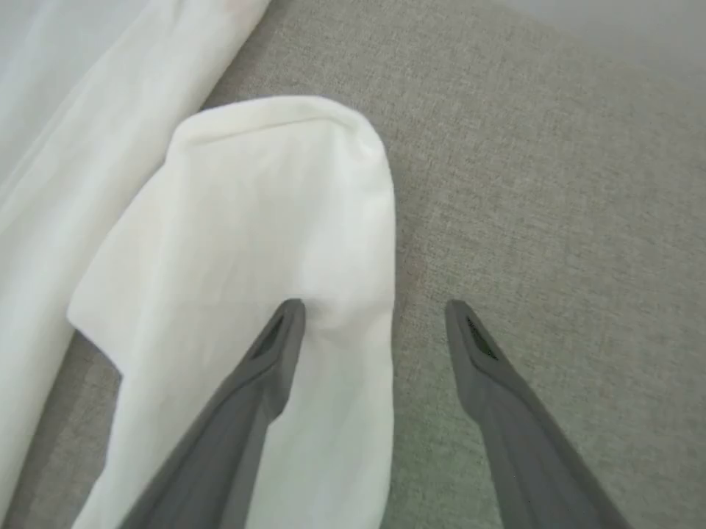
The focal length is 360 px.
In this picture, how far from the camera is point 127,171? -> approximately 5.0 inches
How distant is point 568,89 from point 228,26? -> approximately 6.1 inches
please estimate depth for point 430,98 -> approximately 6.2 inches
Range to point 665,203? -> approximately 6.0 inches
